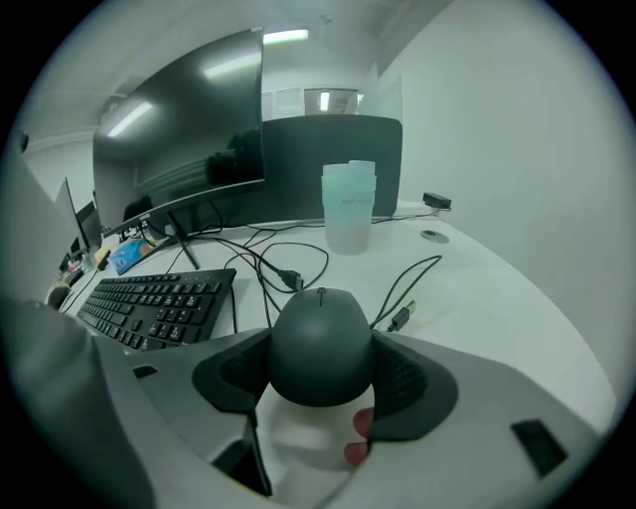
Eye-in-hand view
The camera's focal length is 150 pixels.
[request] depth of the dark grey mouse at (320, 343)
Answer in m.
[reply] 0.073
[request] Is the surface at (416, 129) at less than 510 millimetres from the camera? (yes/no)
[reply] No.
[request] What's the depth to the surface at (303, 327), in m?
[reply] 0.078
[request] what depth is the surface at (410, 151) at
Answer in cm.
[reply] 144.1
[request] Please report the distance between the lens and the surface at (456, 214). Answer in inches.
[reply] 40.4
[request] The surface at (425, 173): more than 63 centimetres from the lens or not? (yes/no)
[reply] Yes.
